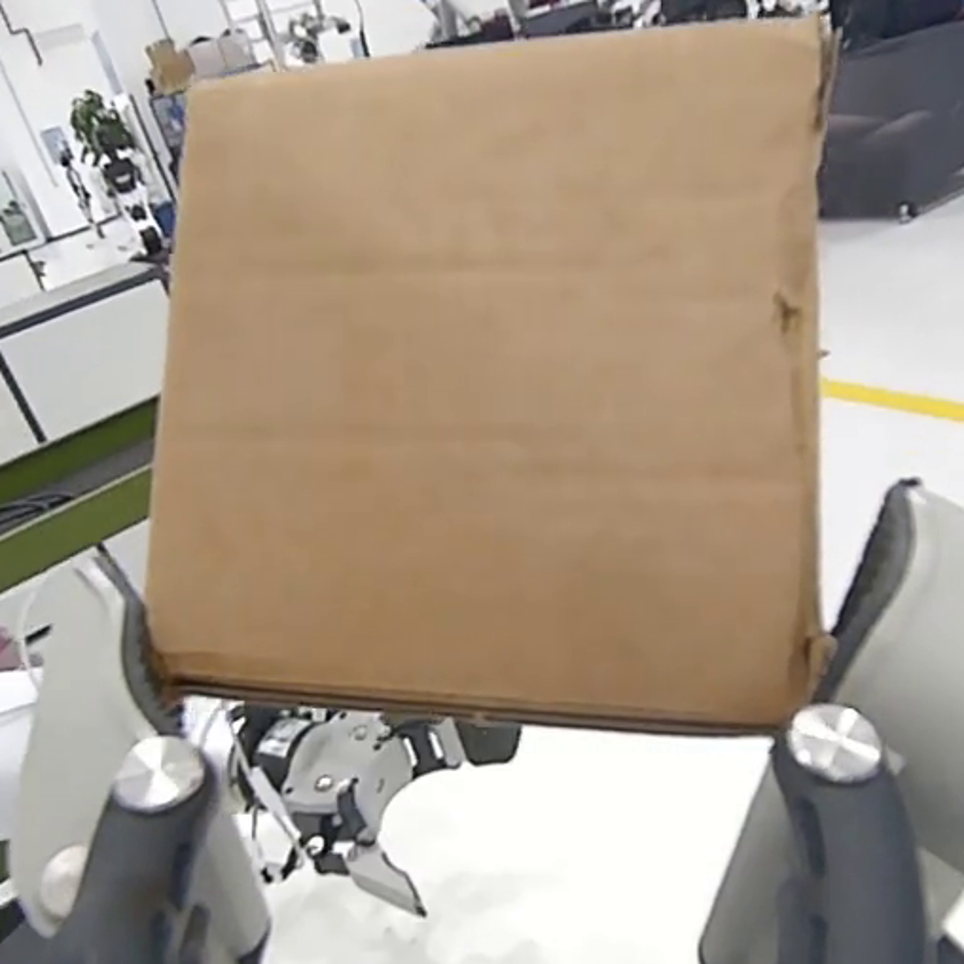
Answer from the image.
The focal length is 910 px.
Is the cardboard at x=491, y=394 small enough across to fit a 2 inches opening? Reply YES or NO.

NO

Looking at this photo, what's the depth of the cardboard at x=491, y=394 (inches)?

4.0 inches

